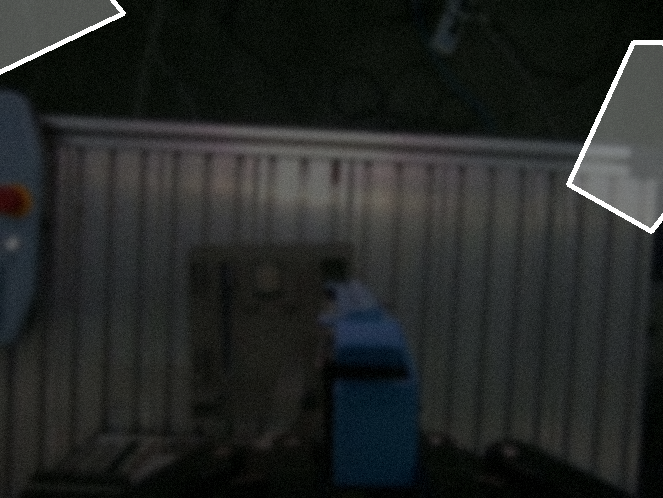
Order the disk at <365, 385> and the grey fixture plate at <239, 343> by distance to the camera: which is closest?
The disk sits closer.
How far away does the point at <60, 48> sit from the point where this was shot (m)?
Somewhere near 1.336m.
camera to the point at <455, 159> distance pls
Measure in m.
The point at <455, 159> sits about 0.522m away.
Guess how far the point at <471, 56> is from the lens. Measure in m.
1.358m from the camera.
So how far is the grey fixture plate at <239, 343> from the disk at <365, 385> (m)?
Around 0.429m.
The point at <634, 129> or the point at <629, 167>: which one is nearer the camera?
The point at <629, 167> is closer to the camera.
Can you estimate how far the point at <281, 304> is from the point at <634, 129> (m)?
Close to 1.488m.
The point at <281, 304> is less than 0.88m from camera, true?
Yes.
